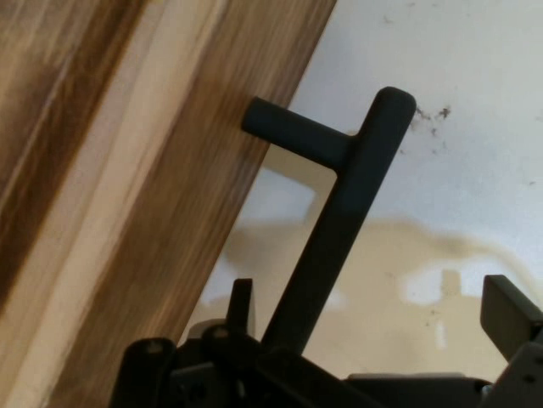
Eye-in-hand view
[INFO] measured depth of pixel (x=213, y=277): 257 millimeters
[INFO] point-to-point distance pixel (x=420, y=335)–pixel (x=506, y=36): 143 millimeters
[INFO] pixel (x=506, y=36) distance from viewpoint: 239 millimeters
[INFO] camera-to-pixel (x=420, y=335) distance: 233 millimeters
